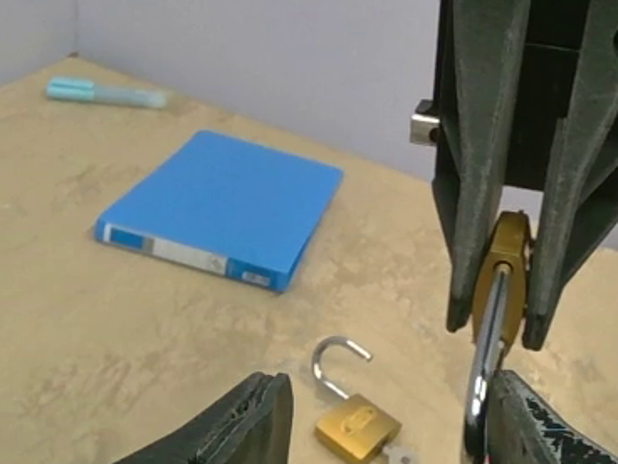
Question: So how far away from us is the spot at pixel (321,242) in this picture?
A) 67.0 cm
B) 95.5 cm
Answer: A) 67.0 cm

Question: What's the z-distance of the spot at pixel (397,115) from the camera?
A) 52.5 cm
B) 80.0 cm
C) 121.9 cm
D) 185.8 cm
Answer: B) 80.0 cm

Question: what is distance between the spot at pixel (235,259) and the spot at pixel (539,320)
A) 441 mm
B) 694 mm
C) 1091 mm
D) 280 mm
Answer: A) 441 mm

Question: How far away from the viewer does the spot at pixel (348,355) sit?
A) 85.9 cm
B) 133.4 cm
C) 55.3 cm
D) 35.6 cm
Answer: C) 55.3 cm

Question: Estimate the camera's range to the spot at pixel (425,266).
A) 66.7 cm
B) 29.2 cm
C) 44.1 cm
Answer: A) 66.7 cm

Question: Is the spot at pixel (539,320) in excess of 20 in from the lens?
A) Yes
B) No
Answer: B) No

